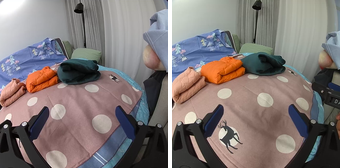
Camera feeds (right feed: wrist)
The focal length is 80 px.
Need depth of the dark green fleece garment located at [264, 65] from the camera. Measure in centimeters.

42.2 centimetres

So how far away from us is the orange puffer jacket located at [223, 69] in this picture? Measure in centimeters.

40.4 centimetres

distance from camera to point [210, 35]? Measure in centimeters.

83.5 centimetres

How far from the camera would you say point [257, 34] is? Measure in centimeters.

107.4 centimetres

